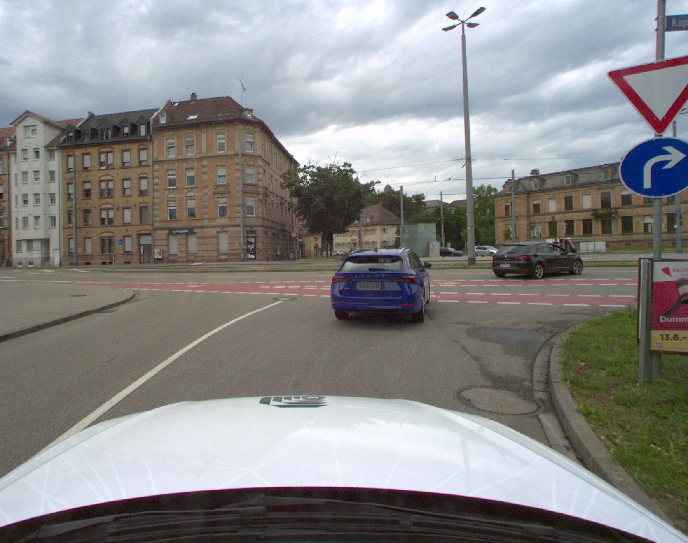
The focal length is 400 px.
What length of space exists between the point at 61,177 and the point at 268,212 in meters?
25.3

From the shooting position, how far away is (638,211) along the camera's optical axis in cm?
6693

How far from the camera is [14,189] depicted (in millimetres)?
43328

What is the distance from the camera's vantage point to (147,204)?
42.3 m

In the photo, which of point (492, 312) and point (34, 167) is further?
point (34, 167)

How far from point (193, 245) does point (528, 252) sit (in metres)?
35.5

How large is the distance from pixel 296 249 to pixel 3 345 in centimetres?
5852

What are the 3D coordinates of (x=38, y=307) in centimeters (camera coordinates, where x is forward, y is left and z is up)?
(1055, 892, -106)

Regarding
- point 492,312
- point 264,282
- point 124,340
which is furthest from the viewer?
point 264,282

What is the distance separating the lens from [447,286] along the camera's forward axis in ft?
47.2

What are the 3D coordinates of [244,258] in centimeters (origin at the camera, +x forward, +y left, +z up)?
(4136, 1079, 132)

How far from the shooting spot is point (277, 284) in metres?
16.2

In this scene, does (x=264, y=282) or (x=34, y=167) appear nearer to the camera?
(x=264, y=282)

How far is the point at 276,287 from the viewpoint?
50.3ft

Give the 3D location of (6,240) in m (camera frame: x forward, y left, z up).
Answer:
(43.67, 41.79, 3.62)

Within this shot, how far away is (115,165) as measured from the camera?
4227cm

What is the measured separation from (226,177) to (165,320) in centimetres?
3614

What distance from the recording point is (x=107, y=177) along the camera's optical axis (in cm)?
4246

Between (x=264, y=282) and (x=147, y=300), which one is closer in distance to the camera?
(x=147, y=300)

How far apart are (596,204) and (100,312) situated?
77419 mm

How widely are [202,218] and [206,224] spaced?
0.95m

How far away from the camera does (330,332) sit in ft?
23.2

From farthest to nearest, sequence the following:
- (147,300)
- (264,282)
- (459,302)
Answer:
(264,282), (147,300), (459,302)
